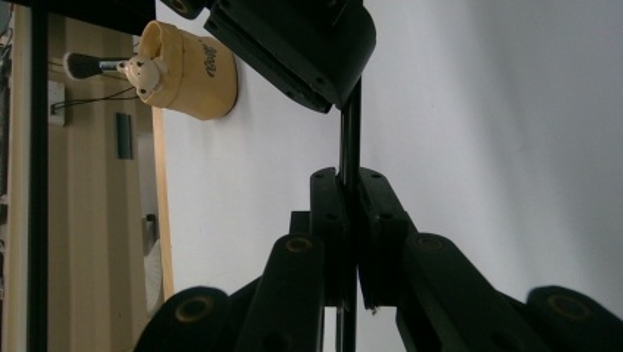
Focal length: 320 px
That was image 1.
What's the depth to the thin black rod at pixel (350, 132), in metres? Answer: approx. 0.084 m
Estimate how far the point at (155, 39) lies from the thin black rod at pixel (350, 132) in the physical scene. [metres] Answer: approx. 0.313 m
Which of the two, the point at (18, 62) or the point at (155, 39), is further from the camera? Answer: the point at (18, 62)
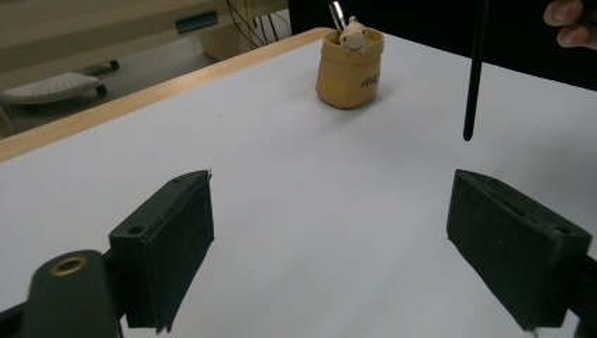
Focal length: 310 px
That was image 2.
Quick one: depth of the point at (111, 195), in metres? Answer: approx. 0.293 m
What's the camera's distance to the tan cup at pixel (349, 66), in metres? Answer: approx. 0.356 m
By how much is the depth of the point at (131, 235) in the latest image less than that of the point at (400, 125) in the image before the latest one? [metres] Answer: 0.140 m
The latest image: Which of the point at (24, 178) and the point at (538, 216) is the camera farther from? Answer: the point at (24, 178)
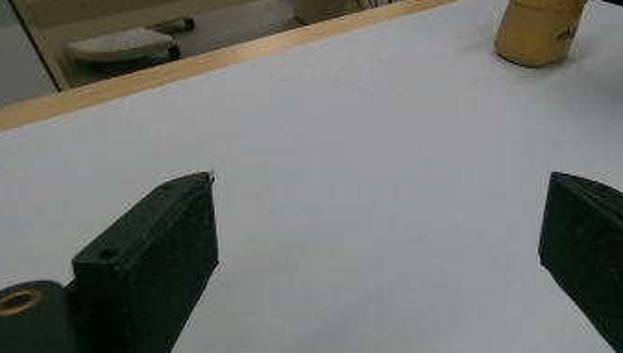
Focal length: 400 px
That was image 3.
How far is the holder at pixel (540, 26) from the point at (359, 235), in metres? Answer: approx. 0.300 m
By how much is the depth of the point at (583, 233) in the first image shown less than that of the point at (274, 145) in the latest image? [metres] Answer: 0.198 m
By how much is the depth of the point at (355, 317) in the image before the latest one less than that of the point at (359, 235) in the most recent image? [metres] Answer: 0.054 m
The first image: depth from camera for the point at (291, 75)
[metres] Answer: approx. 0.090 m
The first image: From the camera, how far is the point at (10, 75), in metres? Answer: approx. 1.049 m
